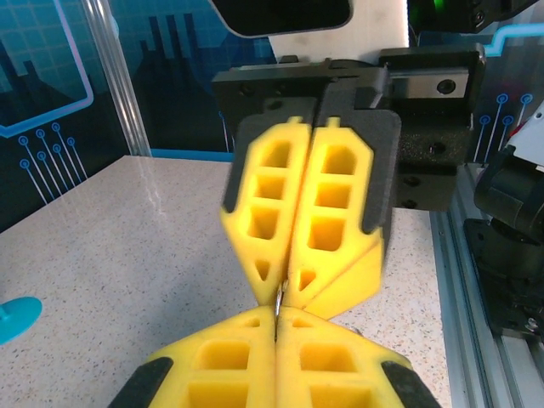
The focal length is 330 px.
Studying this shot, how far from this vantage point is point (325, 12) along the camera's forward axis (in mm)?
101

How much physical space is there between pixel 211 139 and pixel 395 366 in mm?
796

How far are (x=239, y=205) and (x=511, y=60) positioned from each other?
0.639 metres

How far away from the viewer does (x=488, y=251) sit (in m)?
0.390

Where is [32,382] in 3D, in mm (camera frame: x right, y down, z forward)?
(-244, 182, 334)

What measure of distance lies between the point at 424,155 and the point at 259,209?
7.3 centimetres

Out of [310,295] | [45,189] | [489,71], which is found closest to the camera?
[310,295]

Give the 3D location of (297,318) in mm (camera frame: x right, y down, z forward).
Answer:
(6, 28, 82)

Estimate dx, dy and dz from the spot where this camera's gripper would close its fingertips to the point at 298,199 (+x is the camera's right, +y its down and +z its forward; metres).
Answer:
(0.007, -0.036, 0.011)

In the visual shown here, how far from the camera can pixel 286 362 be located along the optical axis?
0.063 metres

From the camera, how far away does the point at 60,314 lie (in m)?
0.408

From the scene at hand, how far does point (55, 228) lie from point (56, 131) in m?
0.221

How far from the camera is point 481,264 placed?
40.2 cm

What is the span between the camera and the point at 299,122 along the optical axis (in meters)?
0.113

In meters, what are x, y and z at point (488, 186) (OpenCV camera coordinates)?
(0.229, -0.018, 0.347)

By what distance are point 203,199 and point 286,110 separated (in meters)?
0.516

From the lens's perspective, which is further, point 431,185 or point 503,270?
point 503,270

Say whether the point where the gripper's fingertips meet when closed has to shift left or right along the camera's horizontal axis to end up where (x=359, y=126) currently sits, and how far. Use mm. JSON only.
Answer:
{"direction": "right", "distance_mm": 26}

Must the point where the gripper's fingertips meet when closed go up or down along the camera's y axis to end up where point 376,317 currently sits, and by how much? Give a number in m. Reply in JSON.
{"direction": "down", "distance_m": 0.091}

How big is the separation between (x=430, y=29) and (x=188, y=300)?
0.368 metres

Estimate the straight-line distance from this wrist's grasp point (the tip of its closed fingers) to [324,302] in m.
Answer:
0.015

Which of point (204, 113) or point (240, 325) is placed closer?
point (240, 325)

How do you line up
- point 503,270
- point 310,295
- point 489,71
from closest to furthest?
point 310,295
point 503,270
point 489,71

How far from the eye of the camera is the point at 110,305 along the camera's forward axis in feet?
1.355

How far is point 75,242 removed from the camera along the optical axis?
53.3 cm

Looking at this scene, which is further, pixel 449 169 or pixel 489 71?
pixel 489 71

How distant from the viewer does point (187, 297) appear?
413mm
